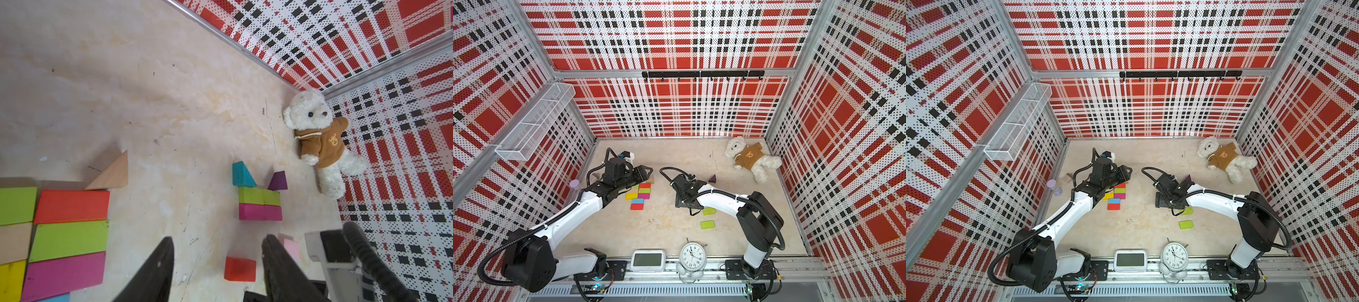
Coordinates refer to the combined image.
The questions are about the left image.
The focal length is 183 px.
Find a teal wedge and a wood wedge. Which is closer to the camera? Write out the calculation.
Teal wedge: pixel (242, 174), depth ≈ 34.3 cm
Wood wedge: pixel (110, 173), depth ≈ 20.6 cm
Compare the depths: 20.6 < 34.3
Answer: wood wedge
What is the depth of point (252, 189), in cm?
36.7
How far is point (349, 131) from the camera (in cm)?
70.3
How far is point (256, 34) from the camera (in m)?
0.536
